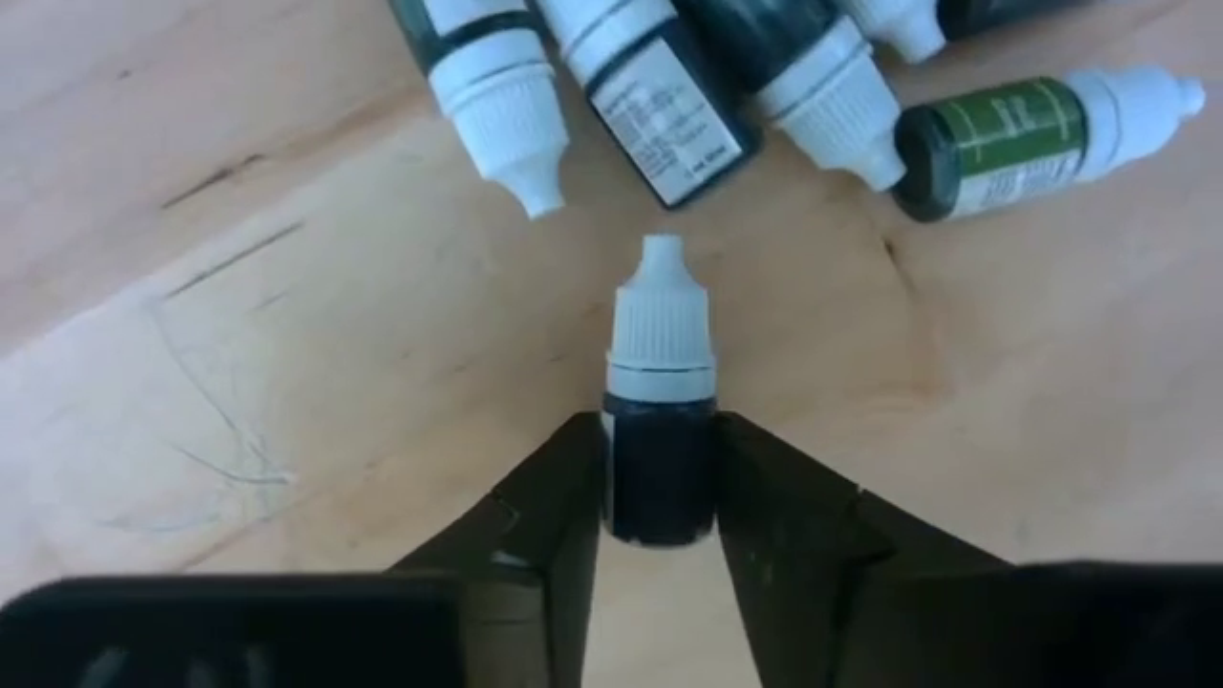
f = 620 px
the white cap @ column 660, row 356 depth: 10 centimeters
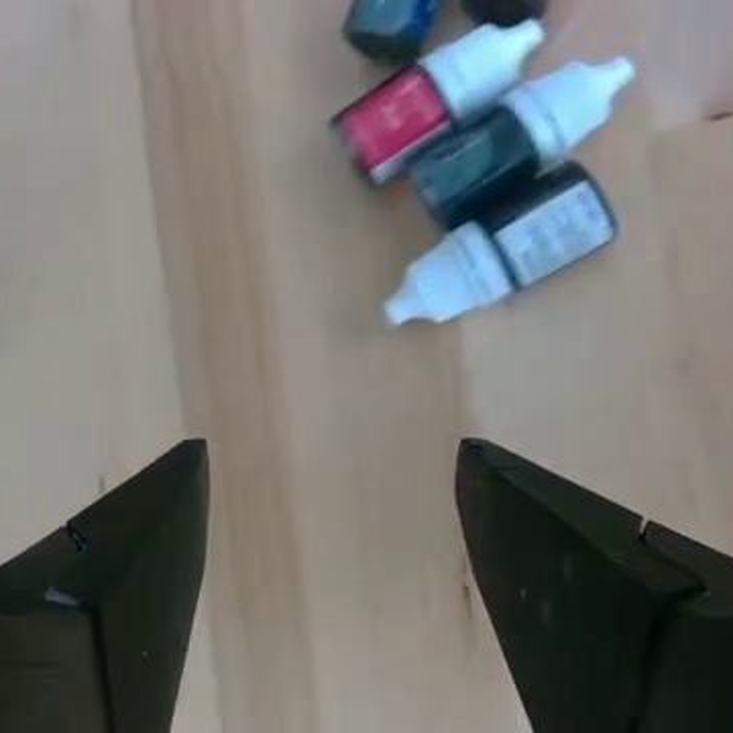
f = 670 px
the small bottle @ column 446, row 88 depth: 14 centimeters
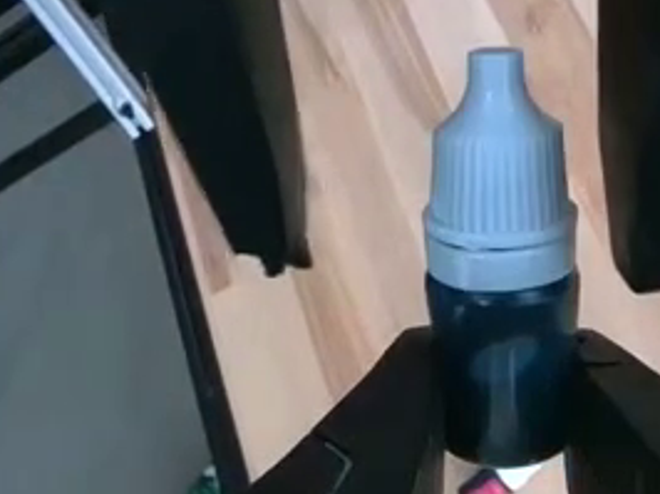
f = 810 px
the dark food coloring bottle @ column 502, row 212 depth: 9 centimeters
